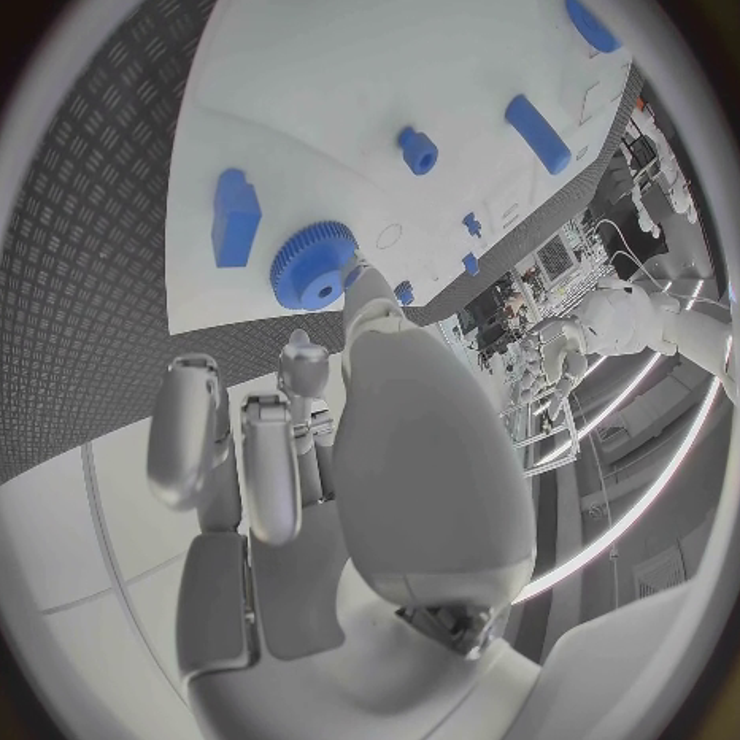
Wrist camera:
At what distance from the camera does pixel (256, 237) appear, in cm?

9.2 cm

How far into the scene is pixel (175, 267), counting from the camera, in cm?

7.2 cm

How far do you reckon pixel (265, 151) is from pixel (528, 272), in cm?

400.4 cm

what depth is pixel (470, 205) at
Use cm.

17.5 cm

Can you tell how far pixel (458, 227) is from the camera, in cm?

20.6 cm

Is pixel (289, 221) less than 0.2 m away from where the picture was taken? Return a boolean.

true

